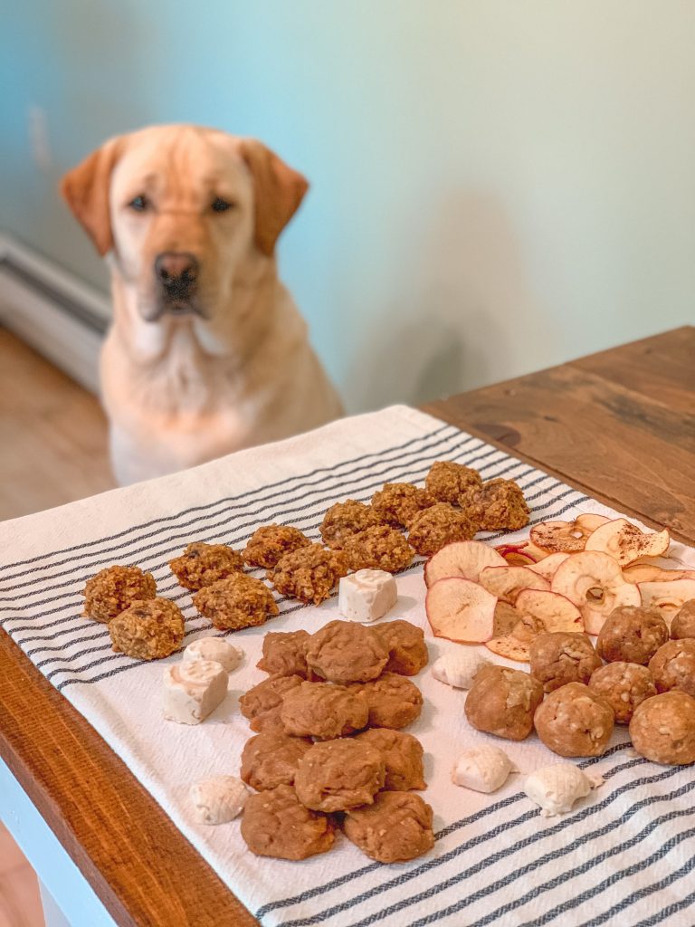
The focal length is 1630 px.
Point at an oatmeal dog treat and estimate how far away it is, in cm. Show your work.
Position in the image: (284, 826)
Edges: (243, 812), (333, 842)
Size in the image = √((333 − 243)² + (842 − 812)²) = 95 px
True size ≈ 6.1 cm
Distance from the camera = focal length × true size ÷ size in the image = 1630 × 6.1 ÷ 95 = 104.7 cm
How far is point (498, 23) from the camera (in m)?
1.77
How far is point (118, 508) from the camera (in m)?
1.34
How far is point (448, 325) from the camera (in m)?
2.00
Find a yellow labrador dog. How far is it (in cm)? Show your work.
Position in the image: (195, 298)
Edges: (170, 128), (218, 456)
Size in the image = √((218 − 170)² + (456 − 128)²) = 331 px
True size ≈ 35.1 cm
Distance from the camera = focal length × true size ÷ size in the image = 1630 × 35.1 ÷ 331 = 172.8 cm
